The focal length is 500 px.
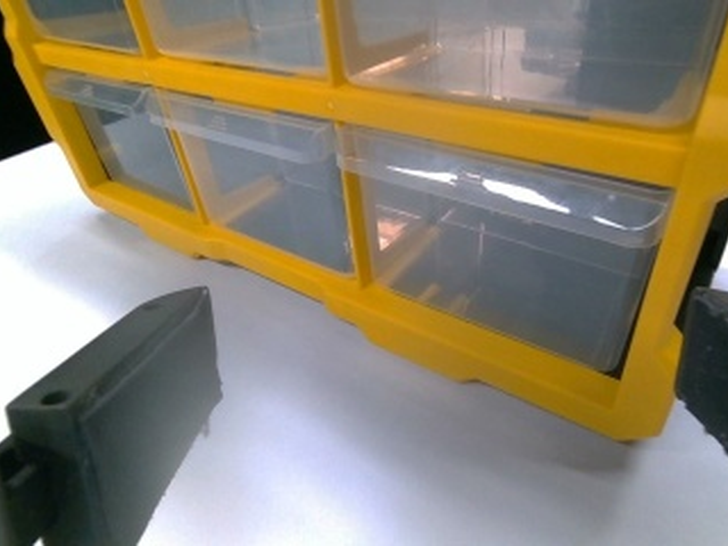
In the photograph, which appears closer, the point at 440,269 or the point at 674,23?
the point at 674,23

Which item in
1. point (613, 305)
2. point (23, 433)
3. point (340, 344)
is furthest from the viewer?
point (340, 344)

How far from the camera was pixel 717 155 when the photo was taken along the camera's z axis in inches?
4.35

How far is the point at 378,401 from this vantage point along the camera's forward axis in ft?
0.707

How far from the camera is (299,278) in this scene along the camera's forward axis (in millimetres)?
260

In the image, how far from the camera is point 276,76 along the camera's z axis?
0.664ft

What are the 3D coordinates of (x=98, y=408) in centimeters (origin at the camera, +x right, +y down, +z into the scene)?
(-3.3, 1.7, 6.4)

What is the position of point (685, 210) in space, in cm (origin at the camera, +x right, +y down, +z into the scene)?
(8.3, -1.6, 12.1)

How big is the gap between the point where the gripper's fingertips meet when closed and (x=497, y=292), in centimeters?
9.0

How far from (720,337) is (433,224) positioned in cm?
12.6

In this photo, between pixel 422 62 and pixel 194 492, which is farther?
pixel 194 492

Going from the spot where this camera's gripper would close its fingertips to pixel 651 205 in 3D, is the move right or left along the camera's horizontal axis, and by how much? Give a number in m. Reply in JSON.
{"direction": "right", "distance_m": 0.061}

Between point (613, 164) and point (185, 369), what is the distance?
11.7 centimetres

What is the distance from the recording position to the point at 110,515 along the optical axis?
66mm

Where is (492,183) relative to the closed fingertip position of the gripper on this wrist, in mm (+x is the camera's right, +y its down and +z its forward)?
(24, -35, 45)

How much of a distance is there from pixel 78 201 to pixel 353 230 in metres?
0.293

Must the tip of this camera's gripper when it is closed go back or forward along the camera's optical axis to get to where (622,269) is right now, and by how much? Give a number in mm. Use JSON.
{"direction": "forward", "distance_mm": 39}

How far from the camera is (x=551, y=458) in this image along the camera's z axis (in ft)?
0.602

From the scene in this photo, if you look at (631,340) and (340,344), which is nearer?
(631,340)

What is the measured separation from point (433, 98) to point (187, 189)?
19.1cm

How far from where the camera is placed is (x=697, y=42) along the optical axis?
0.111 metres

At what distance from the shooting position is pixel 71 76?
305mm

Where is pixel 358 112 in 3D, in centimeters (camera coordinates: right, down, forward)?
(-0.2, -5.8, 17.9)

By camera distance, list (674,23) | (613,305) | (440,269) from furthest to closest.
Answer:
(440,269)
(613,305)
(674,23)

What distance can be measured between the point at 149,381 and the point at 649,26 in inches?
5.29

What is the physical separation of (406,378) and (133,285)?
18.2cm

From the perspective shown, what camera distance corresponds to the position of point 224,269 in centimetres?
31.0
